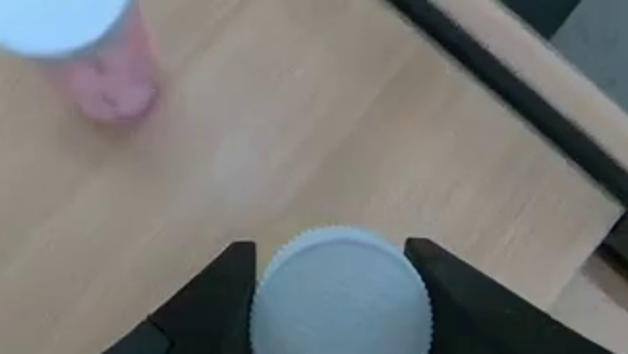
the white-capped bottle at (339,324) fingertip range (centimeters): 2
